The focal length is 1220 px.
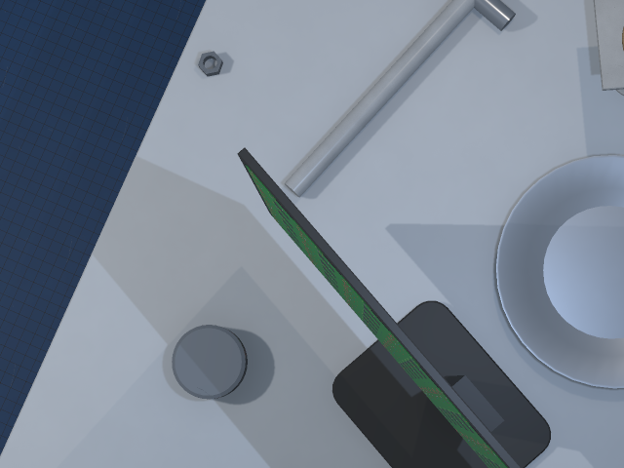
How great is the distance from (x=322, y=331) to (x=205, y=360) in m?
0.14

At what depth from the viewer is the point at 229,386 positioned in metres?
1.40

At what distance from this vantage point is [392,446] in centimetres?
140.6

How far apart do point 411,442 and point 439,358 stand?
3.99 inches

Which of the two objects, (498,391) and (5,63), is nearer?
(498,391)

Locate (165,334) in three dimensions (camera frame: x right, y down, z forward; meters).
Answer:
(-0.173, 0.119, 1.441)

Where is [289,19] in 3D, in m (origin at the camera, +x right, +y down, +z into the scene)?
(-0.028, -0.260, 1.481)

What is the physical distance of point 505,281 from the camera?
141.2cm

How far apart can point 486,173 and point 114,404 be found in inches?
20.30

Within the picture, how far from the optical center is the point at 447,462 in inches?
55.16

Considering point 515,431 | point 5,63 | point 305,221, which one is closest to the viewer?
point 305,221

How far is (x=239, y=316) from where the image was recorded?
1440 mm

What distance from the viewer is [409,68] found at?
4.735ft

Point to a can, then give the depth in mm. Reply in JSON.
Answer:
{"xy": [210, 362], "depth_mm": 1400}

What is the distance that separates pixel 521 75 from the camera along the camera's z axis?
146.1 cm

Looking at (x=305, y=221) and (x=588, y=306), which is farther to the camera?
(x=588, y=306)

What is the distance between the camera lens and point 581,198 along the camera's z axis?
143.3 cm

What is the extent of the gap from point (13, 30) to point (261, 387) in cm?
104.3
